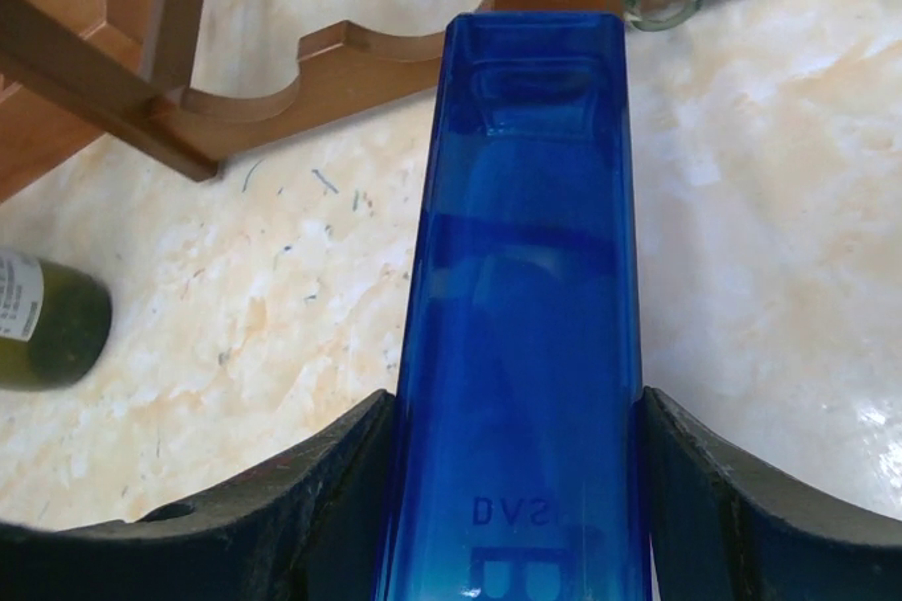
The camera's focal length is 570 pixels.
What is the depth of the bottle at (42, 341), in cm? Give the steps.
Physical size ≈ 6.9 cm
Opposite edges: (42, 260), (42, 388)
Apparent size = 388 - 260 = 128 px
Distance = focal length * physical size / apparent size = 570 * 6.9 / 128 = 30.7 cm
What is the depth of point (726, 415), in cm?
19.5
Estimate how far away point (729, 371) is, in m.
0.198
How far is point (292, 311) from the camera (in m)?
0.278
